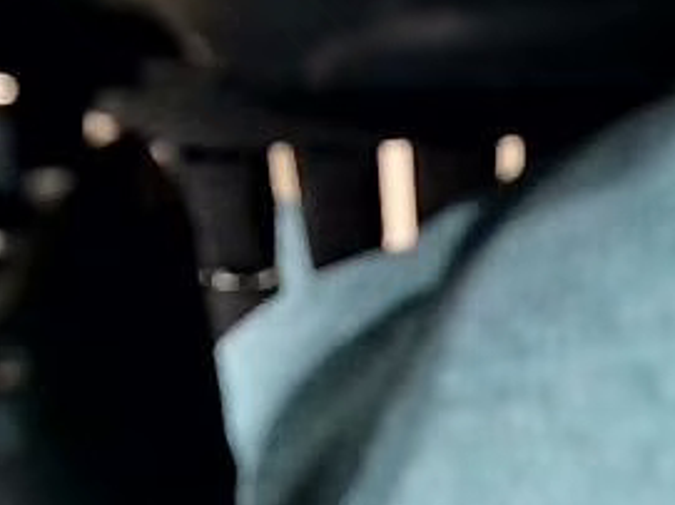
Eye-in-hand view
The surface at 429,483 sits 2.5 inches from the camera.
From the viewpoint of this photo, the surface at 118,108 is 2.9 inches away.
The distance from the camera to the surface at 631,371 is 1.9 inches.
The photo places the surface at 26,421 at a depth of 2.3 inches.
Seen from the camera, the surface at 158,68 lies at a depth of 2.6 inches.
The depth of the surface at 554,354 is 2.1 inches.
